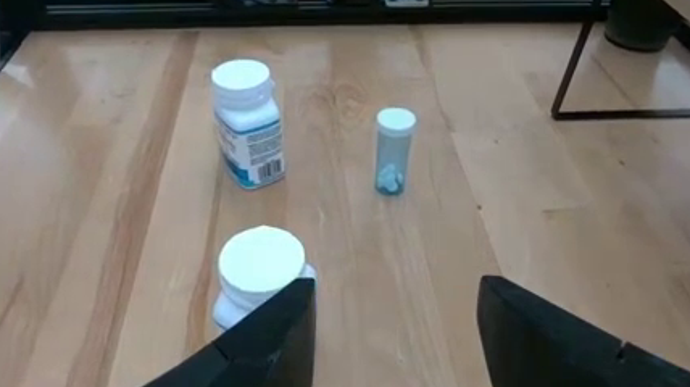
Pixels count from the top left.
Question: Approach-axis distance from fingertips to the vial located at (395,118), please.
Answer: roughly 262 mm

